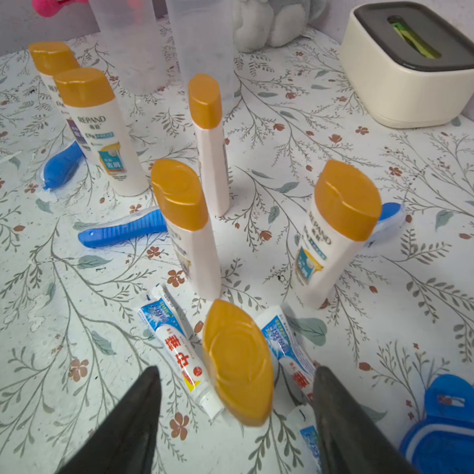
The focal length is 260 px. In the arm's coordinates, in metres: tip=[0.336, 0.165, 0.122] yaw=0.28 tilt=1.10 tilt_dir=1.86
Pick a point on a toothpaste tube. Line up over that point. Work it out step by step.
Toothpaste tube: pixel (157, 310)
Where the gripper would land: (239, 411)
Gap right in the picture: about -0.069 m
Gap up in the picture: about 0.065 m
Picture right, in the arm's axes = (cos(yaw), sin(yaw)) = (cos(0.28), sin(0.28)) = (0.961, 0.276)
Picture up, in the arm's axes = (-sin(yaw), cos(yaw)) = (-0.276, 0.961)
Move = gap right * picture right + gap up * picture up = -0.069 * (0.961, 0.276) + 0.065 * (-0.276, 0.961) = (-0.084, 0.043) m
Target = tip + move = (0.336, 0.165) + (-0.084, 0.043) = (0.252, 0.208) m
Distance to move = sqrt((-0.084)^2 + 0.043^2) = 0.094 m
Lined up before moving (within 0.02 m)? 0.094 >= 0.02, so no
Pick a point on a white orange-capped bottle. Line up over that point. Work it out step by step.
White orange-capped bottle: pixel (86, 91)
Where the gripper would land: (239, 411)
Gap right in the picture: about -0.121 m
Gap up in the picture: about 0.189 m
Picture right, in the arm's axes = (cos(yaw), sin(yaw)) = (cos(0.28), sin(0.28)) = (0.961, 0.276)
Picture up, in the arm's axes = (-sin(yaw), cos(yaw)) = (-0.276, 0.961)
Move = gap right * picture right + gap up * picture up = -0.121 * (0.961, 0.276) + 0.189 * (-0.276, 0.961) = (-0.168, 0.148) m
Target = tip + move = (0.336, 0.165) + (-0.168, 0.148) = (0.168, 0.313) m
Distance to move = sqrt((-0.168)^2 + 0.148^2) = 0.224 m
Lined up before moving (within 0.02 m)? 0.224 >= 0.02, so no
